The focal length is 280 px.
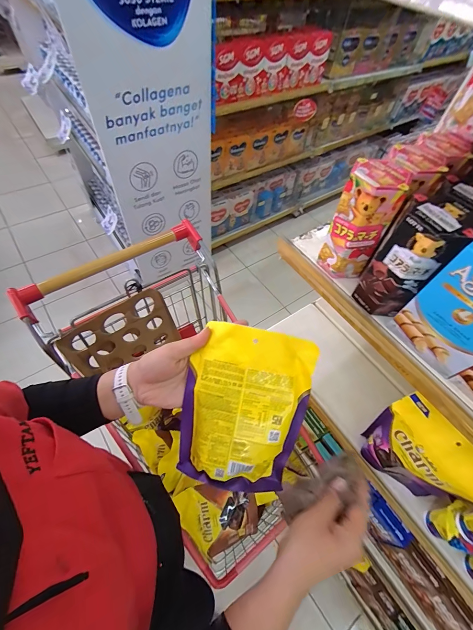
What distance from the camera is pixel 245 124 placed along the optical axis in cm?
139.5

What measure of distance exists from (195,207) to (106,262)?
0.860 m

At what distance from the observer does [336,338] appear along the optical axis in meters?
0.686

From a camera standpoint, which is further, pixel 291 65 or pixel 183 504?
pixel 291 65

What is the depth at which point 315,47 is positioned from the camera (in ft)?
4.324

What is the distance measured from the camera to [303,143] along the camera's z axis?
164.5 centimetres

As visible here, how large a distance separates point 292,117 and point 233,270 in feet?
2.933

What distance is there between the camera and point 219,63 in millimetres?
1111

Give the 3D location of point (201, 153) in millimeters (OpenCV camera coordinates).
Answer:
(-149, -694, 1198)

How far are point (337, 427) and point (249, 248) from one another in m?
1.657

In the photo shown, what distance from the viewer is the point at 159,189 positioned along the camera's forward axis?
3.894 feet

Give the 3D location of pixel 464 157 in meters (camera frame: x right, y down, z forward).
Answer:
(0.268, -0.186, 0.330)

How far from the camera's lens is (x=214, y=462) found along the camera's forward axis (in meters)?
0.338

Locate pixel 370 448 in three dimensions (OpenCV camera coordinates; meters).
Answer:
(0.243, 0.242, 0.506)

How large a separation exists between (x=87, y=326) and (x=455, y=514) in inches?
28.49

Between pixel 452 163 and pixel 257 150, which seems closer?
pixel 452 163

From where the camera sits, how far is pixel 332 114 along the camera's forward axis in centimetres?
169.2

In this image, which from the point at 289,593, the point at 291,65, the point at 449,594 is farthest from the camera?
the point at 291,65

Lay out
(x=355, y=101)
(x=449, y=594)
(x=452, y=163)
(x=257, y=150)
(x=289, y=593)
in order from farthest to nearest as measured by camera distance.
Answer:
(x=355, y=101)
(x=257, y=150)
(x=449, y=594)
(x=452, y=163)
(x=289, y=593)

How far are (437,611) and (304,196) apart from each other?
2112mm

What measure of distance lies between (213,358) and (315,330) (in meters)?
0.427

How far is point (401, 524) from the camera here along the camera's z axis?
24.21 inches

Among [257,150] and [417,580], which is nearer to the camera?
[417,580]
